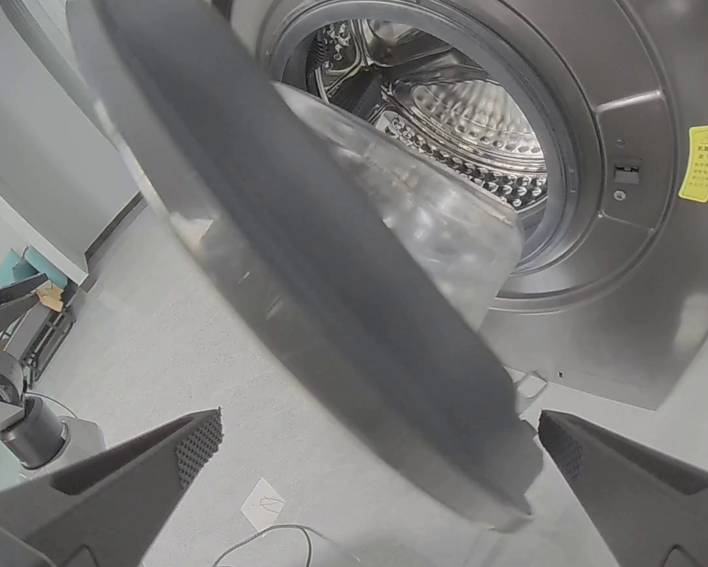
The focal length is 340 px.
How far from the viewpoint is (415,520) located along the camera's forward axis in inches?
20.43

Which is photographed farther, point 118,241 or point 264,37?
point 118,241

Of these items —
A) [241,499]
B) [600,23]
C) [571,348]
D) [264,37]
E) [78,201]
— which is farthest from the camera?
[78,201]

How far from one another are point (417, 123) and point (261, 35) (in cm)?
39.1

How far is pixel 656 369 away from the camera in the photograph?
0.310 metres

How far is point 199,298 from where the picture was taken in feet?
4.393

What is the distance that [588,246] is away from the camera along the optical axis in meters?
0.241

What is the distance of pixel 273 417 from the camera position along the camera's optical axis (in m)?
0.806

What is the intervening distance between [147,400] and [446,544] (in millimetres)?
1083

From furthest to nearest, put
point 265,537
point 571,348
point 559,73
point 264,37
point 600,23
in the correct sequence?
point 265,537, point 571,348, point 264,37, point 559,73, point 600,23

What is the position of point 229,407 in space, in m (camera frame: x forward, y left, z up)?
(0.901, 0.343, -0.344)

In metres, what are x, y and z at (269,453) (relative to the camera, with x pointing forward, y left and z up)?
(0.748, 0.194, -0.393)

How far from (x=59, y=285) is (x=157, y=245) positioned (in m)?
1.015

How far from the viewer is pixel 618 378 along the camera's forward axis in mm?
379

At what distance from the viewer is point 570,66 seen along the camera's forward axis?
0.466ft

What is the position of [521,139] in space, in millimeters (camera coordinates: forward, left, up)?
(471, -264, 223)

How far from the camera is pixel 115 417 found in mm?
1157

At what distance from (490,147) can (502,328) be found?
11.48 inches

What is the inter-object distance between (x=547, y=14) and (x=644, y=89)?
65 millimetres

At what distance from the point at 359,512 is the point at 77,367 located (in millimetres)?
1905

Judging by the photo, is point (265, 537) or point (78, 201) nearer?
point (265, 537)

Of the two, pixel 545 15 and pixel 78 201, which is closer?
pixel 545 15

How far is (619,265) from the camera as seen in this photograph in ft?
0.765
